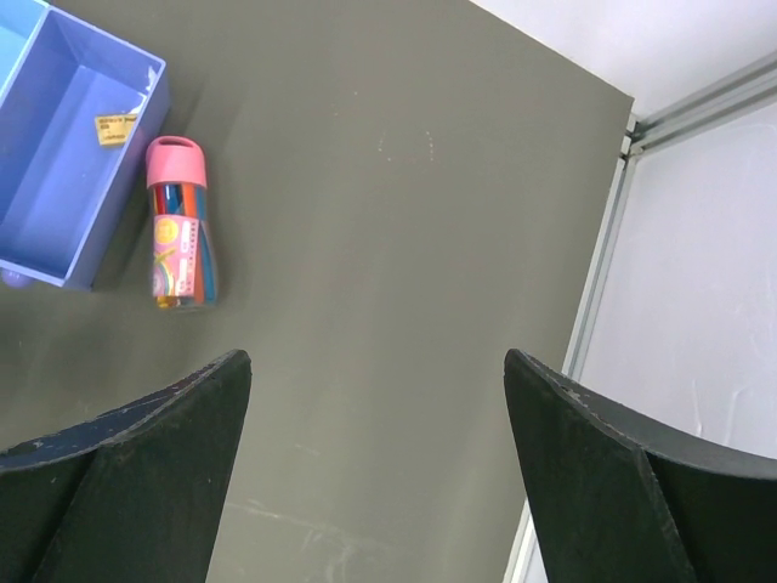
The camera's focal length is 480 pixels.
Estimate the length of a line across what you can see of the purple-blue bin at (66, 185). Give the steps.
True size: about 17.8 cm
Edges: (6, 280), (113, 37)
Apparent size = sqrt((113 - 6)^2 + (280 - 37)^2) = 266 px
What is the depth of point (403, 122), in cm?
44.9
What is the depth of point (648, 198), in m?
0.54
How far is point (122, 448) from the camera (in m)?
0.08
